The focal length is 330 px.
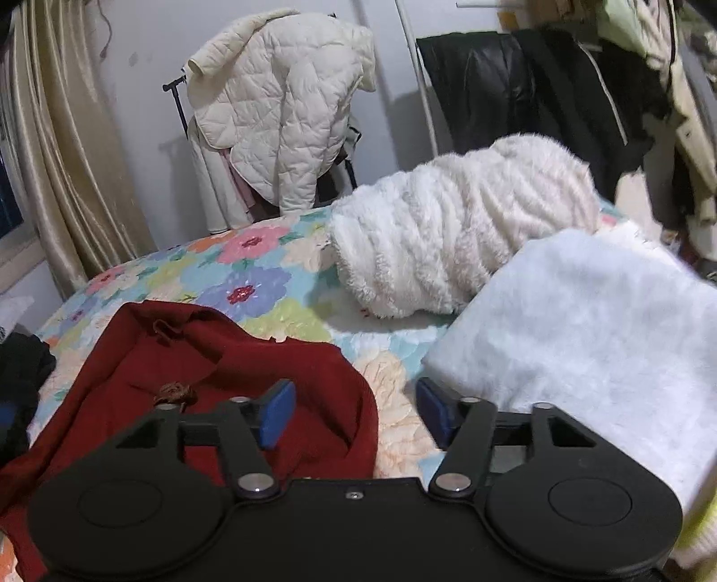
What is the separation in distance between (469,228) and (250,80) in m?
0.864

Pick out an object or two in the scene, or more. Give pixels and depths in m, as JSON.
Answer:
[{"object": "crumpled dark red knitted garment", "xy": [215, 371], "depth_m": 0.285}, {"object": "folded white plush blanket", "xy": [582, 331], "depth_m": 0.154}, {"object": "floral quilted bedspread", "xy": [251, 278], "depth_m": 0.500}]

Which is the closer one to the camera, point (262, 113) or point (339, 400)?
point (339, 400)

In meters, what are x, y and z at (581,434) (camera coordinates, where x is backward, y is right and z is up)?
(-0.066, 0.058, -0.031)

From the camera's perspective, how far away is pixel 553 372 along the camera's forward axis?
0.147 meters

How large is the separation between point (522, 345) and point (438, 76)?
35.58 inches

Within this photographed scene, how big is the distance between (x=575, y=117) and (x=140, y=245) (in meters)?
1.740

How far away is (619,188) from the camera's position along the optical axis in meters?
0.648

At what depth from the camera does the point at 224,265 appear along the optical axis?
1.902ft

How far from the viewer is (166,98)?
109.4cm

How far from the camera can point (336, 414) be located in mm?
232

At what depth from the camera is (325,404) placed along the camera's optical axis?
24.0cm

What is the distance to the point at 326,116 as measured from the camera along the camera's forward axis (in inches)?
28.88

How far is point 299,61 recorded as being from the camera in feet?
2.227

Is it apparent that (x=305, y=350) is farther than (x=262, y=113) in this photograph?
No

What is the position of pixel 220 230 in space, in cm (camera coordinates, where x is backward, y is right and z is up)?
(-103.6, -44.0, 27.0)

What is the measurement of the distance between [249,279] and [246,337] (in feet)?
0.627

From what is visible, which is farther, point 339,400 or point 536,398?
point 339,400
